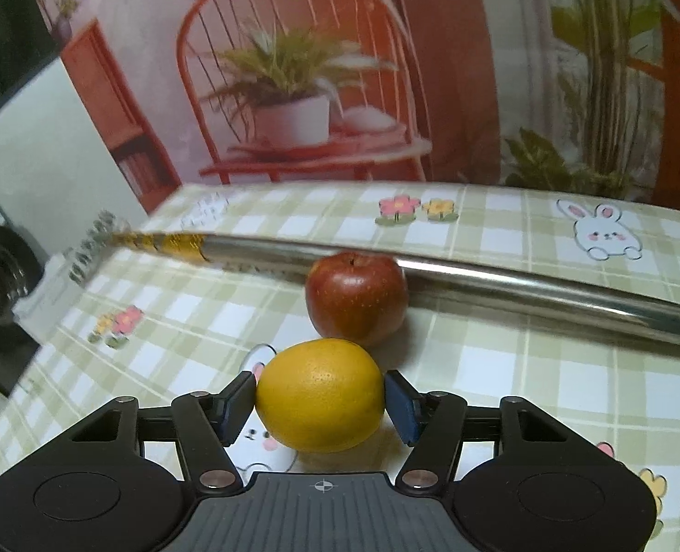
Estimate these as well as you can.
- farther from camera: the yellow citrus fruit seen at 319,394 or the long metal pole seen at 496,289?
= long metal pole
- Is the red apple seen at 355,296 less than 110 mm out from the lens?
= no
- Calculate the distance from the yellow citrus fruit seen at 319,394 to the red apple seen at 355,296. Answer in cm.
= 7.7
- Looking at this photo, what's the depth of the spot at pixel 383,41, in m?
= 0.405
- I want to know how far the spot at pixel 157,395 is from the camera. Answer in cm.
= 23.4
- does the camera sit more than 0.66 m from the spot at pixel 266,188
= no
